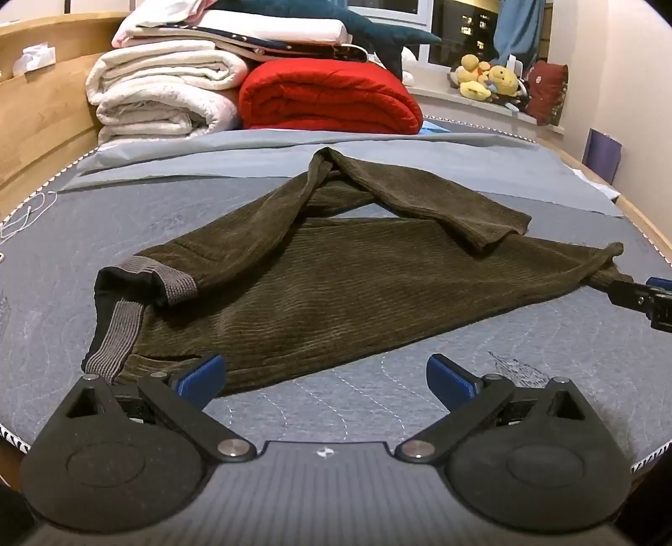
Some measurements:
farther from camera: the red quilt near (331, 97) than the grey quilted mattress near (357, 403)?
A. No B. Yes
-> B
